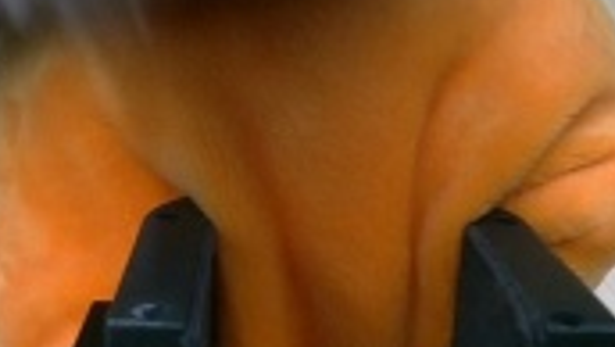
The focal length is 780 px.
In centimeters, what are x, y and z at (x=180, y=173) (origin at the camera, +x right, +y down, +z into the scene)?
(-1.5, 0.0, 8.9)

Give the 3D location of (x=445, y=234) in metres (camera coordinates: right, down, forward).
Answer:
(0.016, 0.007, 0.094)

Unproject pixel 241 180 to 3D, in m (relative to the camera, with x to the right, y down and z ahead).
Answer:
(-0.008, 0.001, 0.089)

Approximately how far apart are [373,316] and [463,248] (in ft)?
0.044

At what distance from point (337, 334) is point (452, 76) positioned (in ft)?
0.110

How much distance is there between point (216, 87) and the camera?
0.283ft

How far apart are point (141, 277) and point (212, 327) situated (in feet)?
0.047

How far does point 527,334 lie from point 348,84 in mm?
33

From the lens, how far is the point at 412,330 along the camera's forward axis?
97 millimetres

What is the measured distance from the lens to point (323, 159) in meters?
0.089

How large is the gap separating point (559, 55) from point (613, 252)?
2.8cm

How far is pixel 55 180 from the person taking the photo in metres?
0.092

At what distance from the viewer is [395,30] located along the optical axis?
87 mm

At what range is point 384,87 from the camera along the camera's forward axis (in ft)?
0.290

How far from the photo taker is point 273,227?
0.091 metres

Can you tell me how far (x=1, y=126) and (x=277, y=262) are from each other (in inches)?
1.48

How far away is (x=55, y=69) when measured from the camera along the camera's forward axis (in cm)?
9.0

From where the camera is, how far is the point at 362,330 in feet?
0.312
